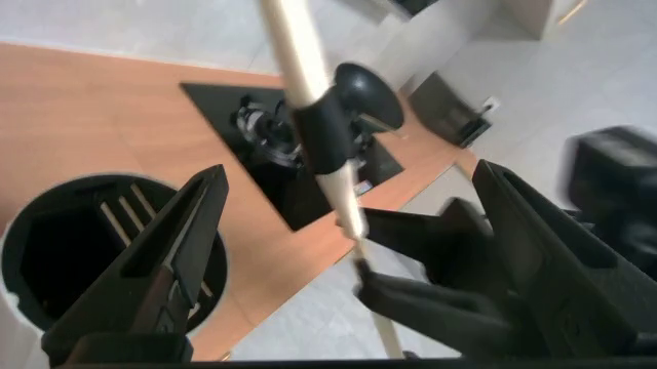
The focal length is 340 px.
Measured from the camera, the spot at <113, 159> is 49.9 cm away.
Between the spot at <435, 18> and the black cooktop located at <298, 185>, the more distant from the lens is the spot at <435, 18>.
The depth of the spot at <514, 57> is 161.7 cm.
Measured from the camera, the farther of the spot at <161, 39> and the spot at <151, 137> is the spot at <161, 39>.
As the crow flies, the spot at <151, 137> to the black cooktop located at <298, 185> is 32.7 cm.
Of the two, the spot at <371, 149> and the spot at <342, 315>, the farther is the spot at <342, 315>.
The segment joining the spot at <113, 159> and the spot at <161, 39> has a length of 34.9 cm.
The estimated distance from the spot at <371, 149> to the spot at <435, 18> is 70.1 cm.
